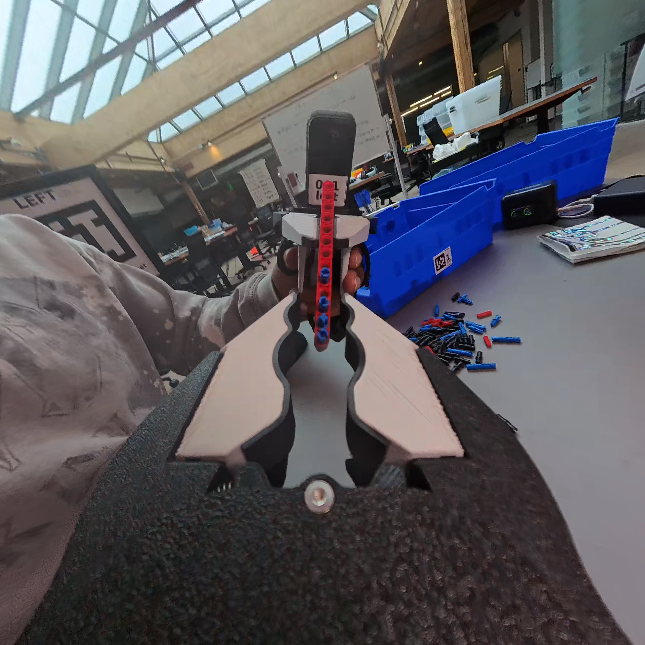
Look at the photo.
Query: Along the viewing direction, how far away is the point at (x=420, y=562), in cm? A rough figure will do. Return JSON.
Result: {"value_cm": 4}
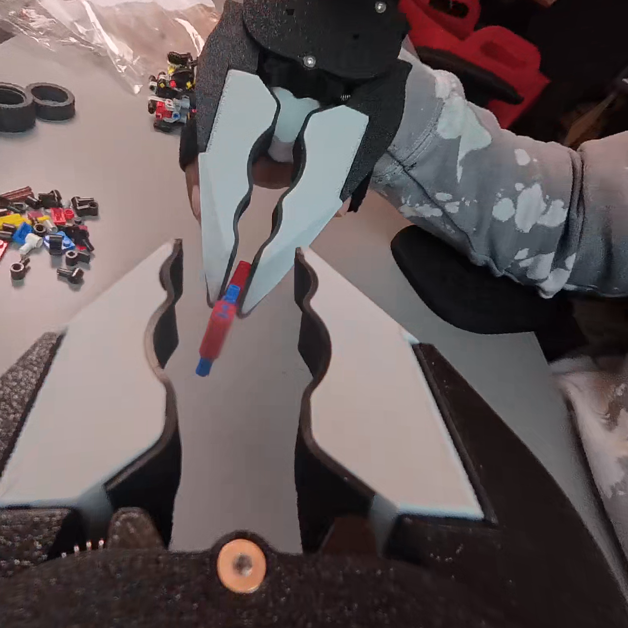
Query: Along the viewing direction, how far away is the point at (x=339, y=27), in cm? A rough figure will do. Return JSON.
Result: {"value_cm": 18}
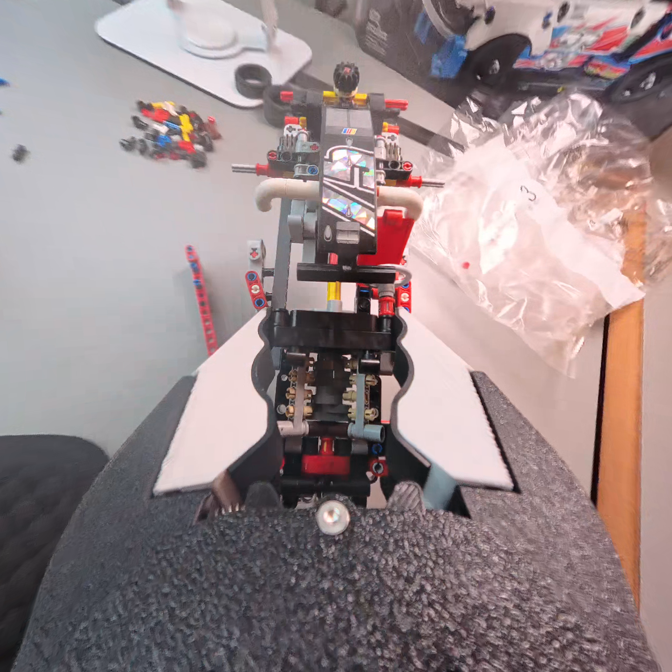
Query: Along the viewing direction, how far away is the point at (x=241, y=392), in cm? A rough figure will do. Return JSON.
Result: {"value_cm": 8}
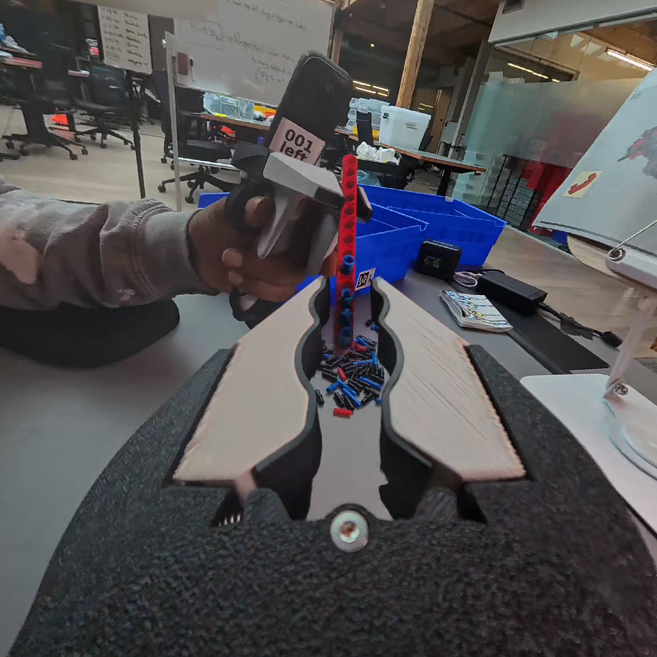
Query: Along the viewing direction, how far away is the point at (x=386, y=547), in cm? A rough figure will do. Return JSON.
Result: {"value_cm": 5}
